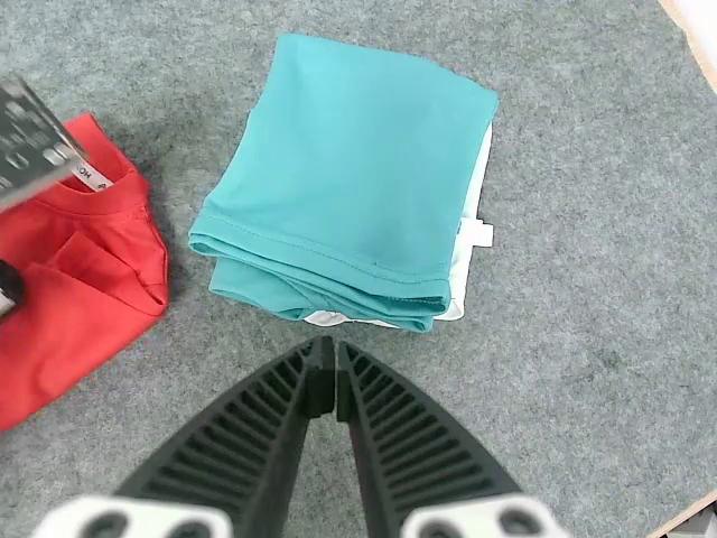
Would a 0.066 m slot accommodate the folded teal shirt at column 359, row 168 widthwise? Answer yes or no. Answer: No.
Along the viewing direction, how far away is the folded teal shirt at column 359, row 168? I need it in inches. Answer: Estimated at 11.6 in.
